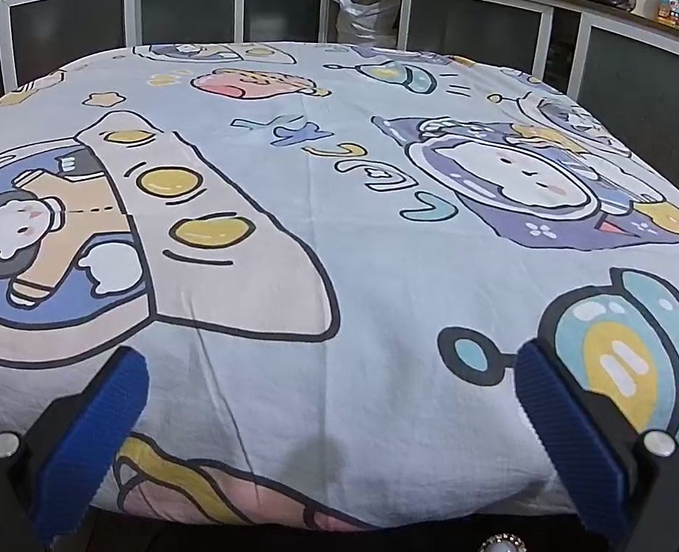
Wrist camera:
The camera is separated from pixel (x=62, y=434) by 7cm.
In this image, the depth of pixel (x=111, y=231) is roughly 24cm.
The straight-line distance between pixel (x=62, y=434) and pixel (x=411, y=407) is 13cm.
